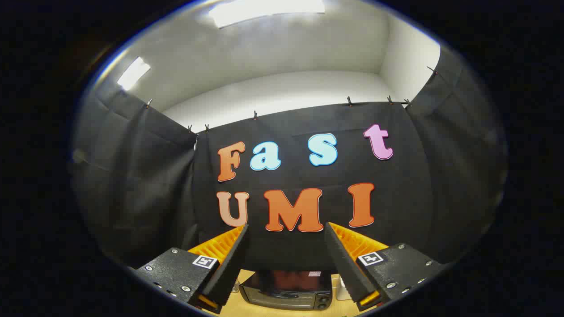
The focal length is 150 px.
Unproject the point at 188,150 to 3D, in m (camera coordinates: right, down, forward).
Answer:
(-0.820, -0.090, 1.091)

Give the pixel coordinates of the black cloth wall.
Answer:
(129, 186)

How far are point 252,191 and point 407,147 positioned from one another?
1.11m

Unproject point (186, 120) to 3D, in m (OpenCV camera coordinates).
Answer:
(-1.638, -0.770, 2.059)

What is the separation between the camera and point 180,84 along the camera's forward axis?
1.77m

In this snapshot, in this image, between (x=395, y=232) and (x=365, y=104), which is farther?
(x=365, y=104)

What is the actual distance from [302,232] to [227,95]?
7.641ft

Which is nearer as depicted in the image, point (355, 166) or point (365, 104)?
point (355, 166)

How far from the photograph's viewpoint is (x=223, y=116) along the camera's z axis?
6.176 feet

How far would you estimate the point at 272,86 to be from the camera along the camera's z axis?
1.94m

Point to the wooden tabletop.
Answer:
[245,311]

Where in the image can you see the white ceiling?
(285, 43)

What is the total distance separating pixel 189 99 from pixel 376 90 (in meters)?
3.31

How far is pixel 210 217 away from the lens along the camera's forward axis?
893 mm

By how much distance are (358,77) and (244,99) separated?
6.160 feet

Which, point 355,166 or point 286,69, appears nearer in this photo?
point 355,166

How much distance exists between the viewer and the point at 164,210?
0.70 meters

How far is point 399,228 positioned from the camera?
1.826 feet

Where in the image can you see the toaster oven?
(287,291)

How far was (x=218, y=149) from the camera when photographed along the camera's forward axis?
109.6 centimetres

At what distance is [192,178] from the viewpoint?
40.44 inches
